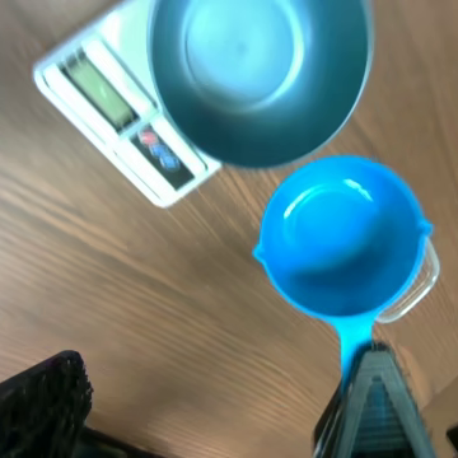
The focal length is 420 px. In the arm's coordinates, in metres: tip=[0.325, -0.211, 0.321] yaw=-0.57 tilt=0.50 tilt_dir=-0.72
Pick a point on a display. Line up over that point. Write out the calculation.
Display: at (79, 69)
Spot straight below the gripper: (110, 99)
Offset right in the picture ≈ -0.018 m
Offset up in the picture ≈ 0.024 m
Picture right, in the arm's axes = (cos(yaw), sin(yaw)) = (cos(-0.57), sin(-0.57)) = (0.842, -0.540)
Picture up, in the arm's axes = (-sin(yaw), cos(yaw)) = (0.540, 0.842)
Move = offset right × picture right + offset up × picture up = -0.018 × (0.842, -0.540) + 0.024 × (0.540, 0.842) = (-0.002, 0.030) m
Target = tip + move = (0.325, -0.211) + (-0.002, 0.030) = (0.323, -0.181) m
Length of the move = √((-0.002)² + 0.030²) = 0.030 m
Lined up before the move (within 0.02 m)? 0.030 ≥ 0.02, so no
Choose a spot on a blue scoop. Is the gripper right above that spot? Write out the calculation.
Blue scoop: at (339, 252)
Spot straight below the gripper: (110, 99)
Offset right in the picture ≈ 0.087 m
Offset up in the picture ≈ -0.054 m
Picture right, in the arm's axes = (cos(yaw), sin(yaw)) = (cos(-0.57), sin(-0.57)) = (0.842, -0.540)
Picture up, in the arm's axes = (-sin(yaw), cos(yaw)) = (0.540, 0.842)
Move = offset right × picture right + offset up × picture up = 0.087 × (0.842, -0.540) + (-0.054) × (0.540, 0.842) = (0.044, -0.092) m
Target = tip + move = (0.325, -0.211) + (0.044, -0.092) = (0.369, -0.303) m
Length of the move = √(0.044² + (-0.092)²) = 0.102 m
Lined up (within 0.02 m)? 0.102 ≥ 0.02, so no
